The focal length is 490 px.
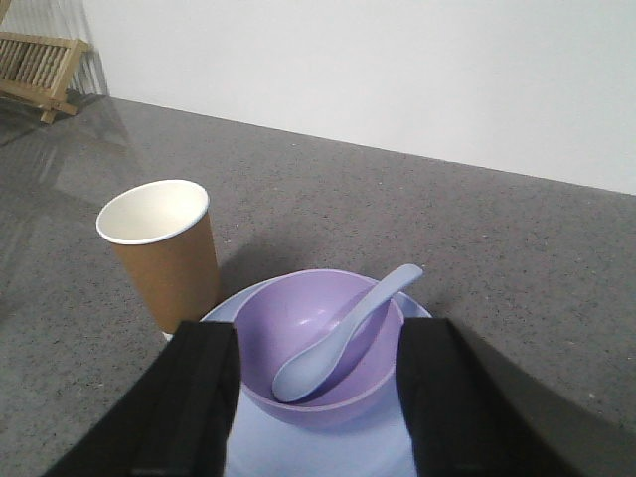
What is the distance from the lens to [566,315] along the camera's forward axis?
429 mm

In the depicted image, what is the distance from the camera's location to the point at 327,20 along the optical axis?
66.4 centimetres

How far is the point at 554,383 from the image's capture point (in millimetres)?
377

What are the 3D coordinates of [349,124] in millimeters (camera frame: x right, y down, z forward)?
(49, -146, 731)

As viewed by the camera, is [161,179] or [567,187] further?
[161,179]

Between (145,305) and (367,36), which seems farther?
(367,36)

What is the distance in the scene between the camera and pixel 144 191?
0.432 m

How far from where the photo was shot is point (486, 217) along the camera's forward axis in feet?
1.819

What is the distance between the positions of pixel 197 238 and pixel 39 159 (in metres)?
0.557

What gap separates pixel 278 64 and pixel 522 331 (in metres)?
0.522

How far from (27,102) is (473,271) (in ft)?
2.780

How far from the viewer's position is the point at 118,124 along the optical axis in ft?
2.943

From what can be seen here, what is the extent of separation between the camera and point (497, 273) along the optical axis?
1.572 feet

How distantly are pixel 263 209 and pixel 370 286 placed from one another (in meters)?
0.249

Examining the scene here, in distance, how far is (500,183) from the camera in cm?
60.8

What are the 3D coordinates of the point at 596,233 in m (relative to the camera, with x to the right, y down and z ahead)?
(0.291, 0.011, 0.515)

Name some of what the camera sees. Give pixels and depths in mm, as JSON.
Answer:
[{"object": "cup", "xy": [163, 252], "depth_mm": 375}, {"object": "bowl", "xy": [293, 316], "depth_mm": 424}, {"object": "spoon", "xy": [343, 328], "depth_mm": 385}, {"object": "plate", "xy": [328, 446], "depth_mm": 351}]
